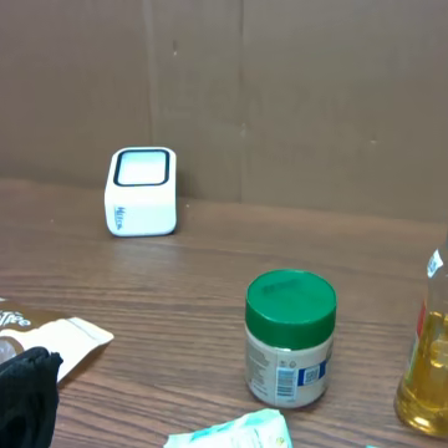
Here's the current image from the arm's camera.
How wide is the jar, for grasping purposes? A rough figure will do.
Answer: Around 2 in
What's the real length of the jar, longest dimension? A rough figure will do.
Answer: Around 4 in
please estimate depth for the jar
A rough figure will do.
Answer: Around 11 in
